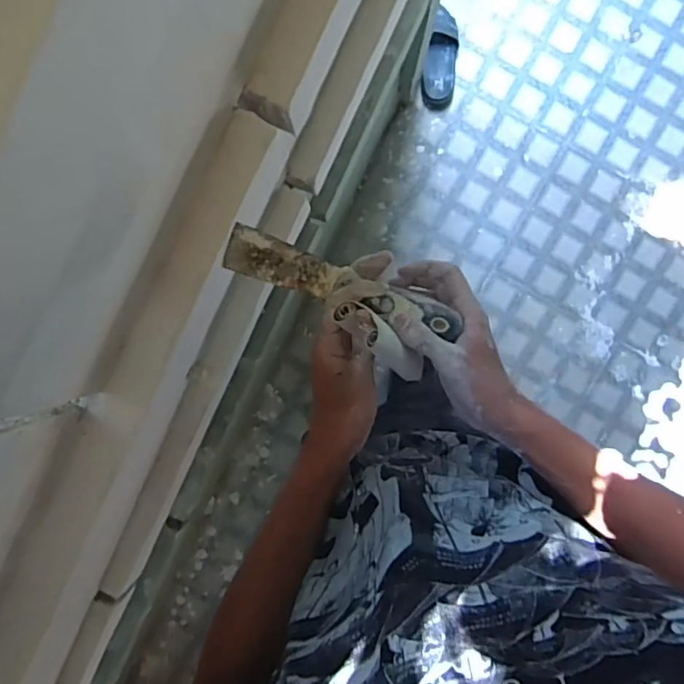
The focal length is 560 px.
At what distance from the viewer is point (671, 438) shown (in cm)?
150.6

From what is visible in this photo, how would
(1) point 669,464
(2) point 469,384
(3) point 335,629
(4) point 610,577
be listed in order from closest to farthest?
(4) point 610,577, (3) point 335,629, (2) point 469,384, (1) point 669,464

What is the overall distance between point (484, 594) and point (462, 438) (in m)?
0.222

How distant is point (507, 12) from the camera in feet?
5.016

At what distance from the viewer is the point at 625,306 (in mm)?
1524

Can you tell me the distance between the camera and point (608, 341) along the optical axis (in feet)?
4.994

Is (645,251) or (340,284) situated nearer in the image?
(340,284)

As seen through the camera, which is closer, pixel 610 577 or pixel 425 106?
pixel 610 577

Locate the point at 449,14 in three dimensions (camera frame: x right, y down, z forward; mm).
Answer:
(284, -862, 1478)

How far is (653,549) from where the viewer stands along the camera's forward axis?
1.481ft

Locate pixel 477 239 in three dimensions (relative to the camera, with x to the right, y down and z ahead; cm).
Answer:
(37.1, -27.9, 153.0)

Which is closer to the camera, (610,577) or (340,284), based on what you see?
(610,577)

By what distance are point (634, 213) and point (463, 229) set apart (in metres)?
0.466

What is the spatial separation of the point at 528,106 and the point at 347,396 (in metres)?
1.375

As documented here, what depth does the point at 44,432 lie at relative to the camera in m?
0.419

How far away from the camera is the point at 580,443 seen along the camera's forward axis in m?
0.444

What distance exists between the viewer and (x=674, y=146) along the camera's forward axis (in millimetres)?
1506

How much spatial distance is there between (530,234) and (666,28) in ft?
2.104

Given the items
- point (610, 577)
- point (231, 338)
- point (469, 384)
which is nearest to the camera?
point (610, 577)

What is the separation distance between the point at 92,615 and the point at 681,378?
149.1 centimetres

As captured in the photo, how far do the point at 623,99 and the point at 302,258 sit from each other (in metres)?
1.445

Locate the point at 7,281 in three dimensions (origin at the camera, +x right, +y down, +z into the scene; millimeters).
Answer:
(-149, -27, 250)

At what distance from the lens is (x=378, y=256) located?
0.445 m
